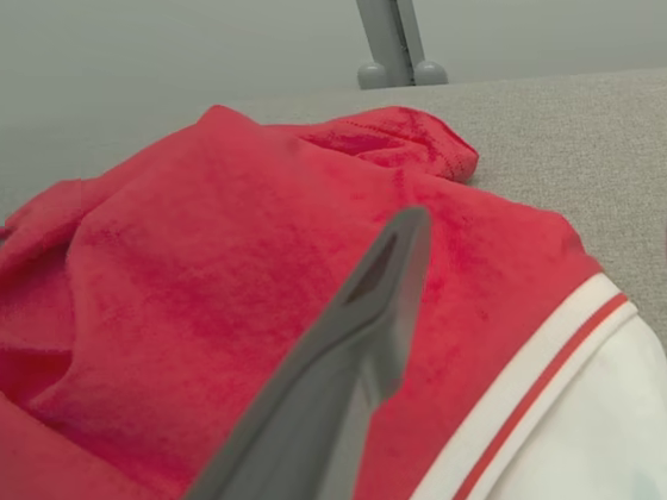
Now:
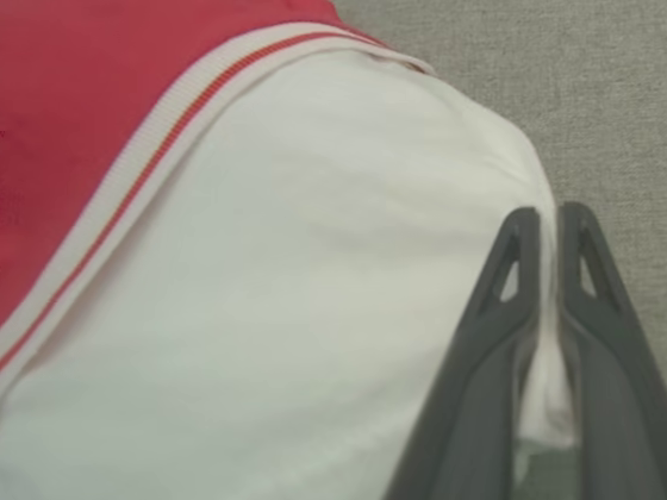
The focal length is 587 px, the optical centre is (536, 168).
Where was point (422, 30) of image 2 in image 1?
hidden
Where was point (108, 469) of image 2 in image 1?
out of view
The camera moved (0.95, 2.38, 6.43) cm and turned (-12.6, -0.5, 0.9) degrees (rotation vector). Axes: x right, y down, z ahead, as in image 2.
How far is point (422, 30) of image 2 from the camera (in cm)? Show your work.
In image 1: hidden, so can't triangulate
Depth ≈ 20.9 cm
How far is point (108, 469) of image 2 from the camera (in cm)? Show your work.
In image 1: out of view, so can't triangulate
Depth ≈ 10.1 cm
